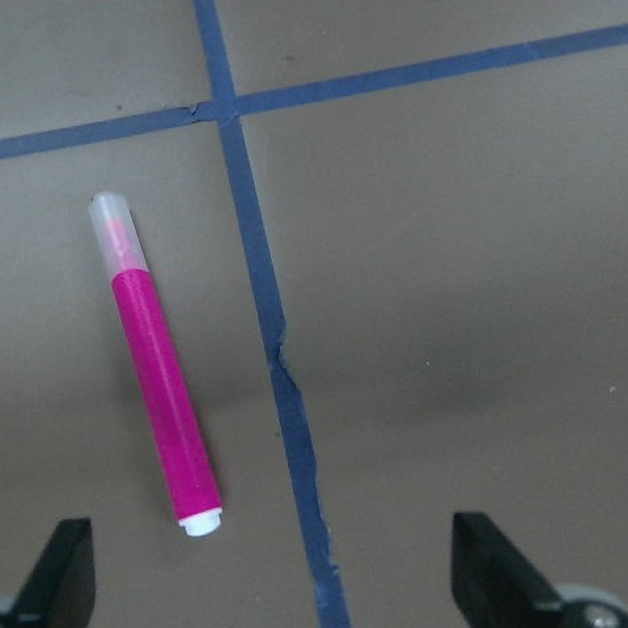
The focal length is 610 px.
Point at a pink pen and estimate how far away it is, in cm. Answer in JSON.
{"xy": [158, 380], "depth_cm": 21.0}
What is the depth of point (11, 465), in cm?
21.5
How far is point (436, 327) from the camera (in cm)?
22.3
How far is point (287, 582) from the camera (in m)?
0.195
